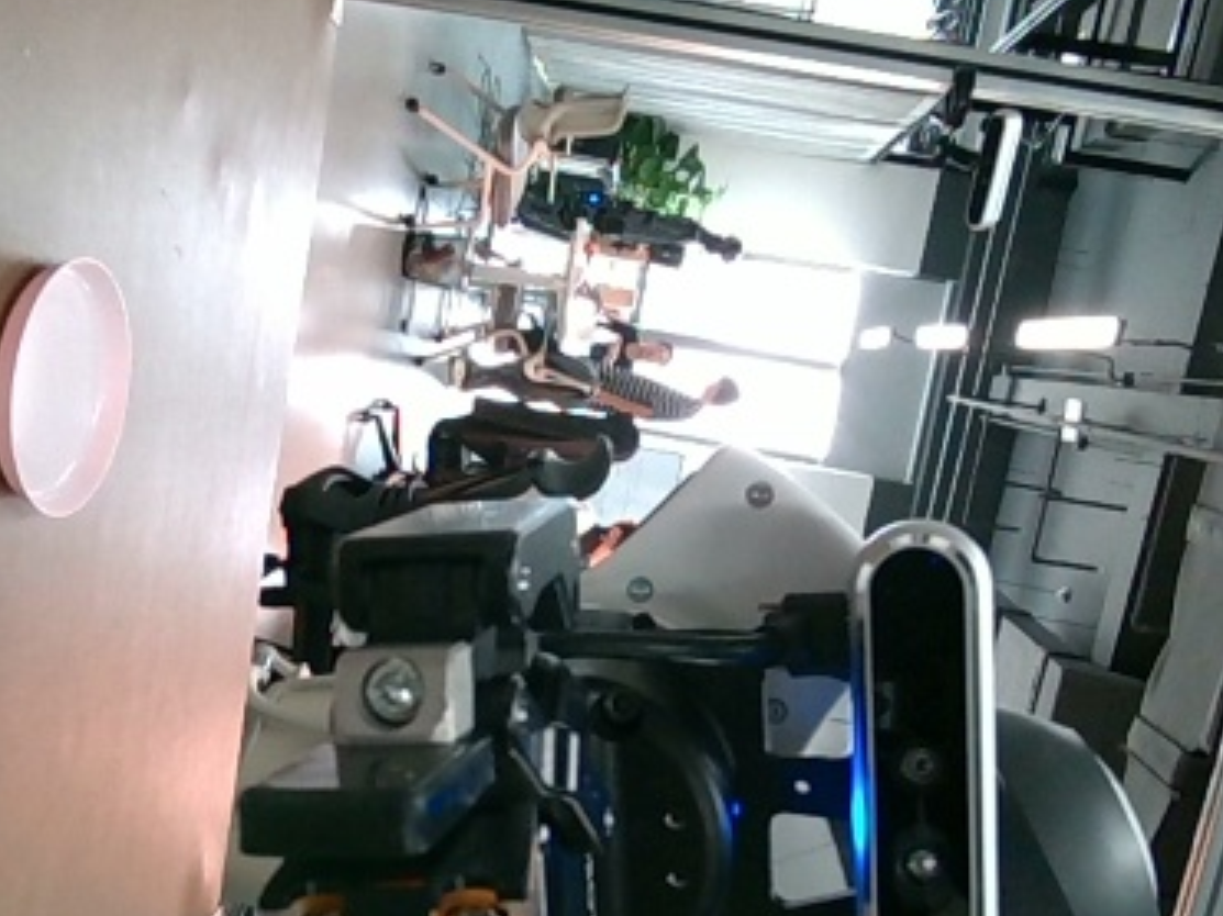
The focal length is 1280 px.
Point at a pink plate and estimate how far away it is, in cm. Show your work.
Position in the image: (57, 400)
Endpoints: (45, 511), (76, 263)
Apparent size = √((76 - 45)² + (511 - 263)²) = 250 px
Real size ≈ 17.9 cm
Distance from the camera = focal length × real size / apparent size = 1280 × 17.9 / 250 = 91.6 cm
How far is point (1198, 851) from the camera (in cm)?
145.5
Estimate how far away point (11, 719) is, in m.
0.955
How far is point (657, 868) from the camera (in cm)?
28.8
